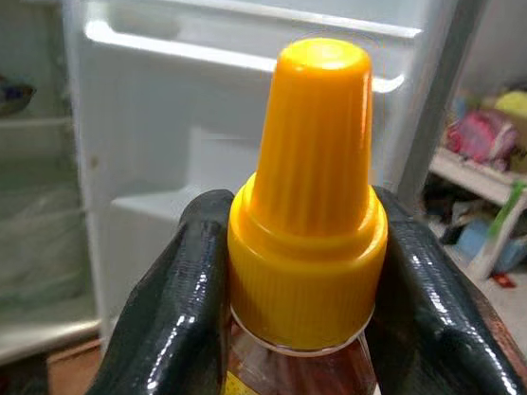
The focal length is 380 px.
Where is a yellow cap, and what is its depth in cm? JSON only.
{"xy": [309, 229], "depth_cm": 6.1}
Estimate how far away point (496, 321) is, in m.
0.058
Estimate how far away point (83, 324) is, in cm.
75.9
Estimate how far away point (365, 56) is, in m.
0.061
